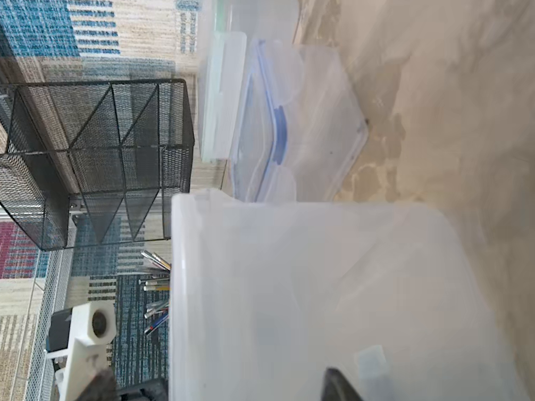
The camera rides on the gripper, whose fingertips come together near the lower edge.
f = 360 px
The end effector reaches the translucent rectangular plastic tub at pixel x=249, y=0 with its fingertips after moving 0.023 meters right, 0.083 meters up and 0.258 meters forward.
